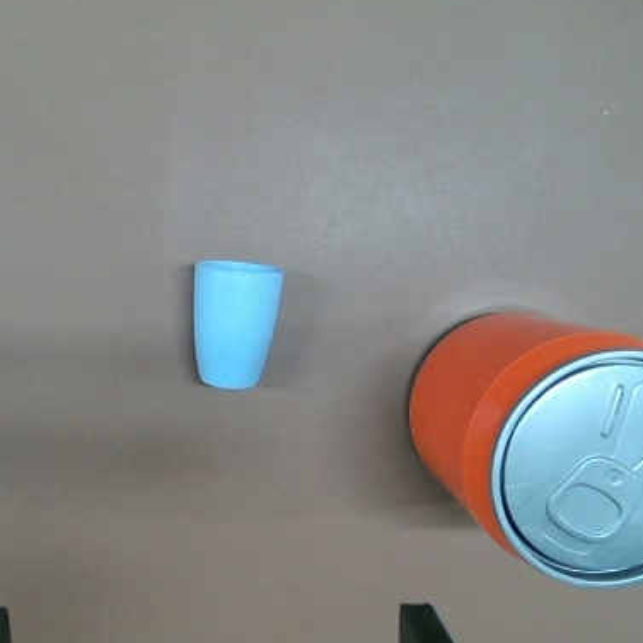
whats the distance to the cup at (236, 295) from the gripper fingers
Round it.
41 cm.
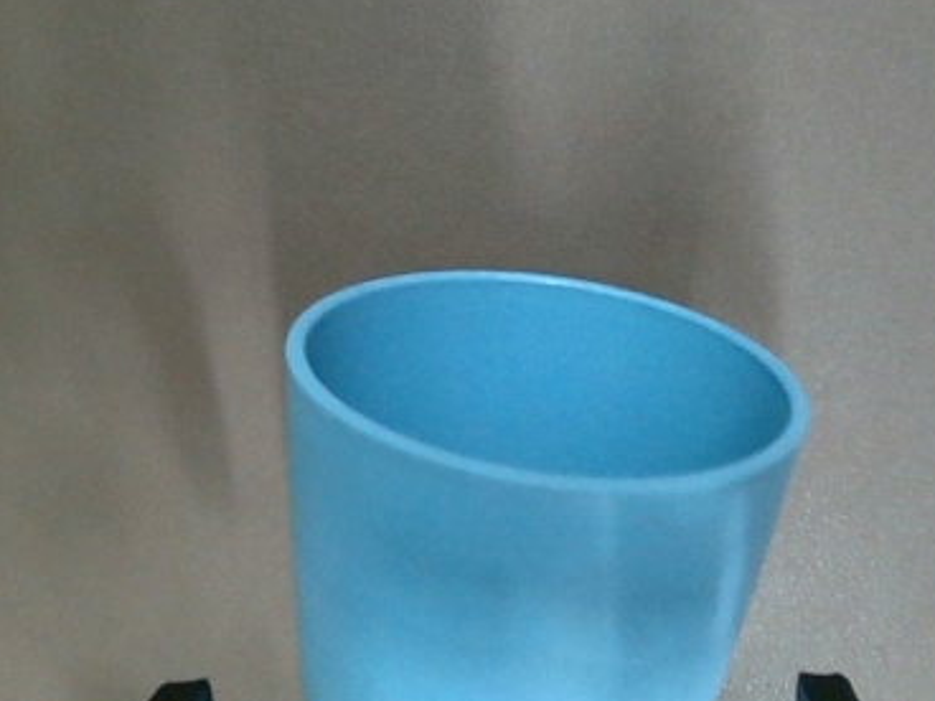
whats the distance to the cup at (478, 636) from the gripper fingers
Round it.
5 cm.
